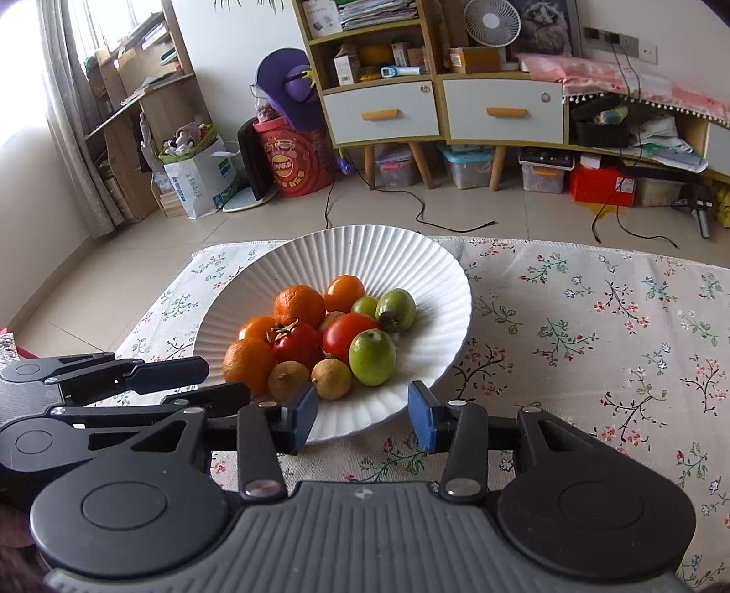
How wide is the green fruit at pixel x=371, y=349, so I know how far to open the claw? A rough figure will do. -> 3 cm
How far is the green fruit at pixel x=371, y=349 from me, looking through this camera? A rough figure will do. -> 19 cm
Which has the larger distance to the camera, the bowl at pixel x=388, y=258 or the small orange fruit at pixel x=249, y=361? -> the bowl
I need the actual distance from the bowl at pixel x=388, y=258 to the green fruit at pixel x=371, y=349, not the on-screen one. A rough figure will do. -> 12 cm
